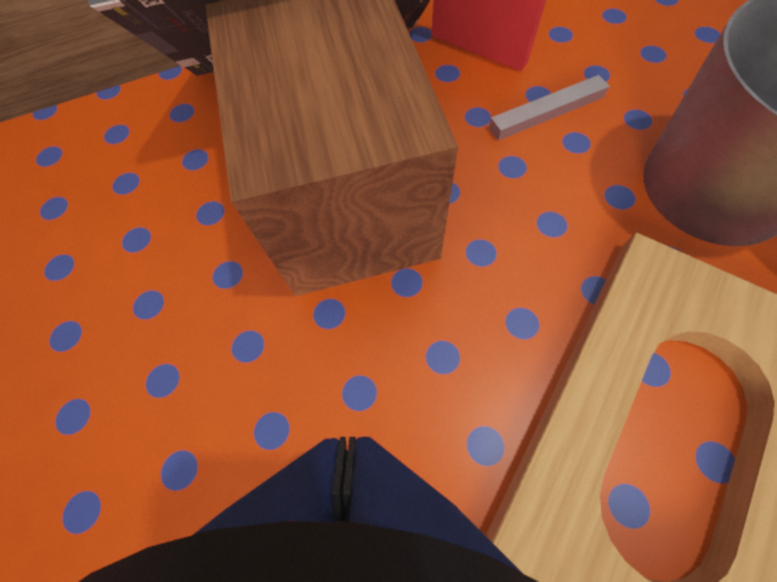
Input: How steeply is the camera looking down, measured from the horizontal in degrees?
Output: 67°.
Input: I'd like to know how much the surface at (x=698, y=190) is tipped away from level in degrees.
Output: 84°.
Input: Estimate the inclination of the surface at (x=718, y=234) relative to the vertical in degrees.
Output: 7°.
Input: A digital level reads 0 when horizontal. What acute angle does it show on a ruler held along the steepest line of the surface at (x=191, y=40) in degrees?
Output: 48°.
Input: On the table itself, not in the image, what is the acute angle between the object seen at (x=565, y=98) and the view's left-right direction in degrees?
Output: 25°.
